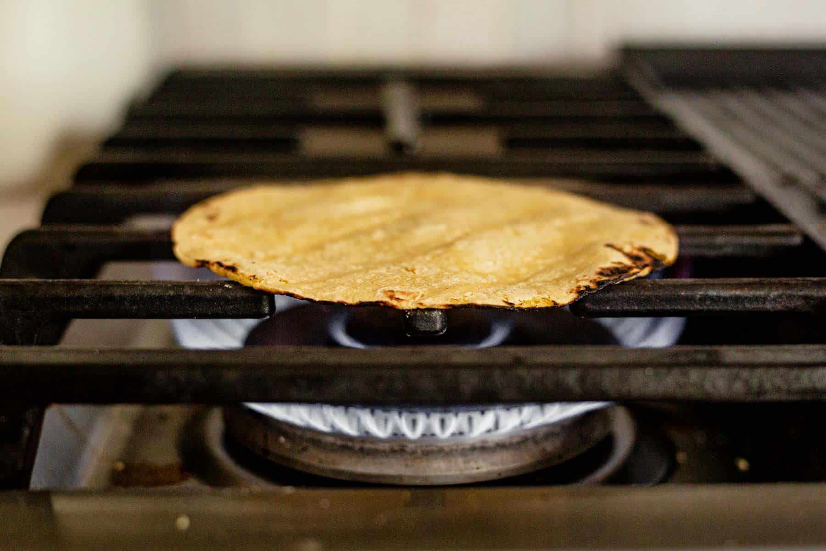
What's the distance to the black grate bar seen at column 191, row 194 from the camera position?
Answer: 15.7 in
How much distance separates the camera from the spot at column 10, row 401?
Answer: 10.5 in
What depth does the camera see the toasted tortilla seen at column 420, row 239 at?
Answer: 14.1 in
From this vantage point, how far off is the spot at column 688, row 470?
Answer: 12.8 in
